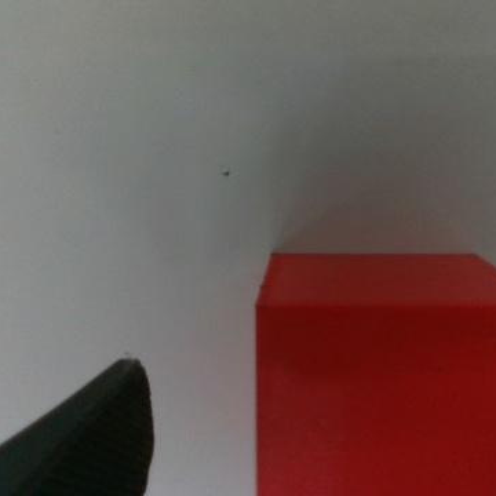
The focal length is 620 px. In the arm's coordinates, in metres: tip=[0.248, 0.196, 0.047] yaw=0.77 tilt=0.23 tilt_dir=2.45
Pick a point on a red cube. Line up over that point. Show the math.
Red cube: at (401, 372)
Going straight down, the gripper lands at: (340, 412)
Error right in the image ≈ 0.010 m
Error up in the image ≈ 0.011 m
Image right, in the arm's axes = (cos(yaw), sin(yaw)) = (cos(0.77), sin(0.77)) = (0.718, 0.696)
Image up, in the arm's axes = (-sin(yaw), cos(yaw)) = (-0.696, 0.718)
Move = error right × image right + error up × image up = 0.010 × (0.718, 0.696) + 0.011 × (-0.696, 0.718) = (0.000, 0.015) m
New position = tip + move = (0.248, 0.196) + (0.000, 0.015) = (0.248, 0.211) m
Distance to move = √(0.000² + 0.015²) = 0.015 m
Already lined up (within 0.02 m)? 0.015 < 0.02, so yes
